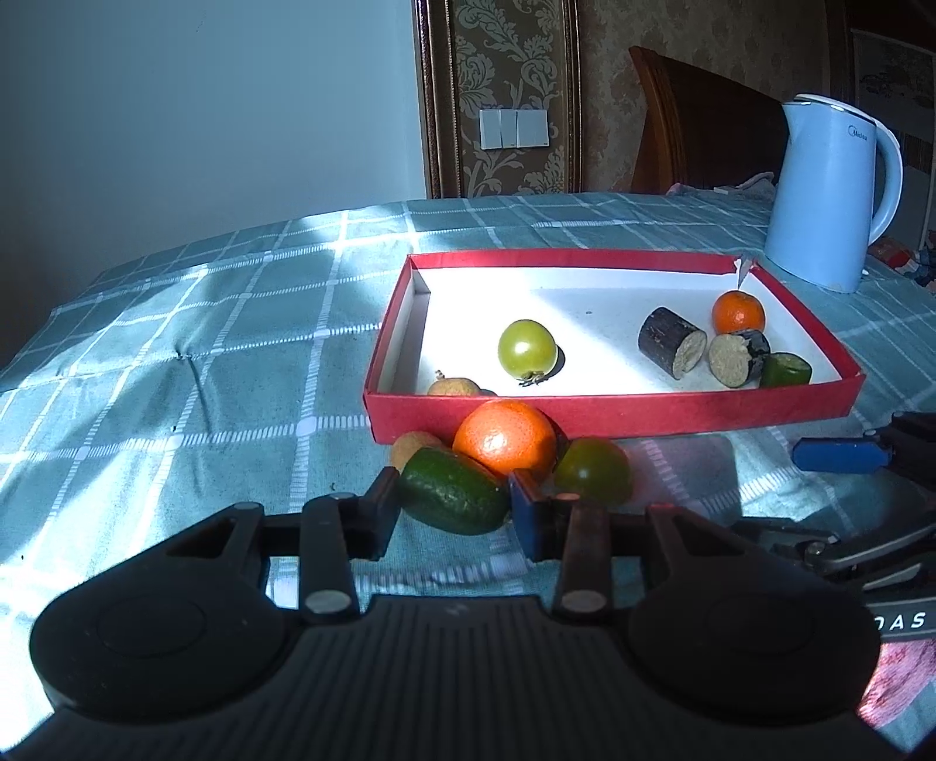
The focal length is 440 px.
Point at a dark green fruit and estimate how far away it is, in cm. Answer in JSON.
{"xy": [450, 492], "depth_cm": 14.3}
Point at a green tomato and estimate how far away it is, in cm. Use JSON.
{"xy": [527, 352], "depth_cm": 24.1}
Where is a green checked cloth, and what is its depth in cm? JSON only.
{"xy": [199, 381], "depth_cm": 27.9}
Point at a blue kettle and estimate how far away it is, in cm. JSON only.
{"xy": [811, 242], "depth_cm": 37.2}
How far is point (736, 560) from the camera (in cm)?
6.1
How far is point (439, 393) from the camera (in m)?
0.209
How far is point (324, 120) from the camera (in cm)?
73.0
